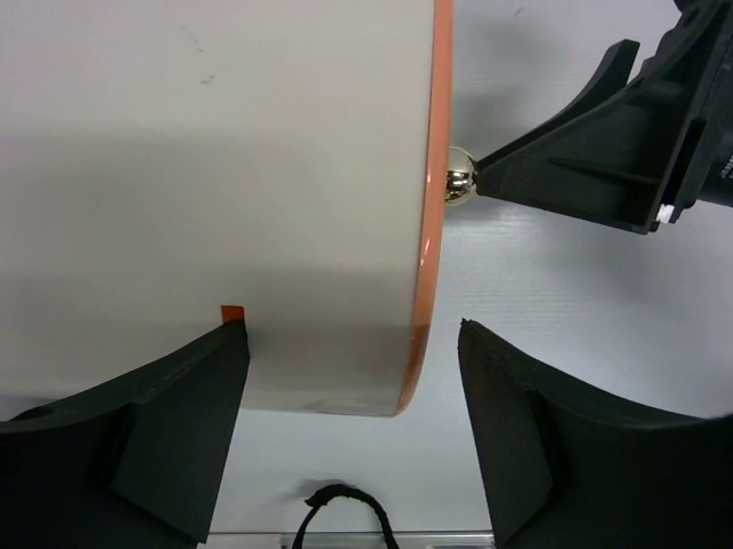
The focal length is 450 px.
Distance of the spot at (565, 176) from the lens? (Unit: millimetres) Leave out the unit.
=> 215
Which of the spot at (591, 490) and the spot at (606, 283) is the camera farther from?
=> spot at (606, 283)
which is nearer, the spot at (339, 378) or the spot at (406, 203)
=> spot at (406, 203)
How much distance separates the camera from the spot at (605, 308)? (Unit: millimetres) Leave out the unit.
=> 398
